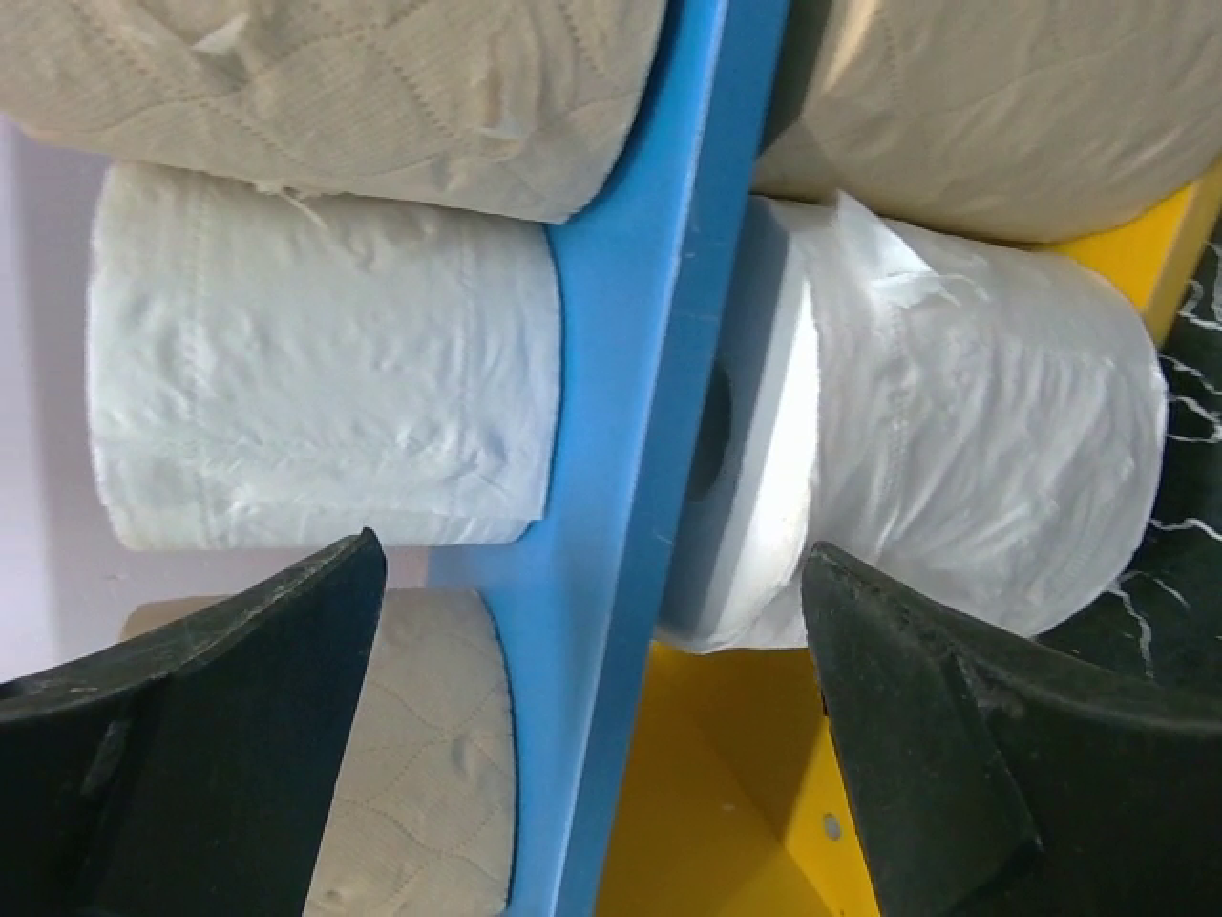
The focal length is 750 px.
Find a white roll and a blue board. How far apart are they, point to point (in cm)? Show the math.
White roll: pixel (316, 373), depth ≈ 16.4 cm
Blue board: pixel (646, 253), depth ≈ 14.3 cm
Offset in the image plane ≈ 7.4 cm
Depth offset = 16.4 − 14.3 = 2.1 cm
Distance = √(offset in the image plane² + depth offset²) = √(7.4² + 2.1²) = 7.7 cm
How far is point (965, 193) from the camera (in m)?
0.166
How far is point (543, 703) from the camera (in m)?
0.198
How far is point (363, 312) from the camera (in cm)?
16.7
